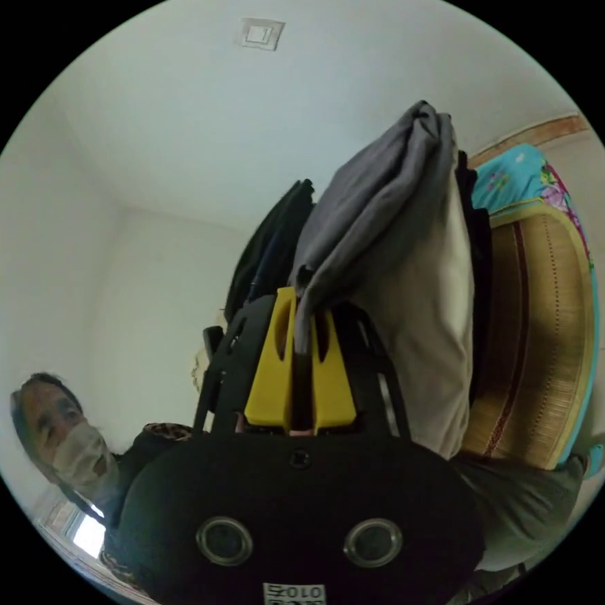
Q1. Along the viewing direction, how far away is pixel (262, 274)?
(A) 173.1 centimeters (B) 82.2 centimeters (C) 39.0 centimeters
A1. (C)

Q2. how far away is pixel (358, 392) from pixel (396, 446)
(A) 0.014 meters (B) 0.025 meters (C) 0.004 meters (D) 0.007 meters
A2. (B)

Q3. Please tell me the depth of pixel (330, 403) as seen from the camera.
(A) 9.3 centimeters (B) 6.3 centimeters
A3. (B)

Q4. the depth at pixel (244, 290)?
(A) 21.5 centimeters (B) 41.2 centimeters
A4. (B)

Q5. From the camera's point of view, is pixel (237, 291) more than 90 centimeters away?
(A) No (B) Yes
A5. (A)

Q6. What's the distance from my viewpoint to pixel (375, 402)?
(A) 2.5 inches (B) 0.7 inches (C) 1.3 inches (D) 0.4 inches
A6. (A)

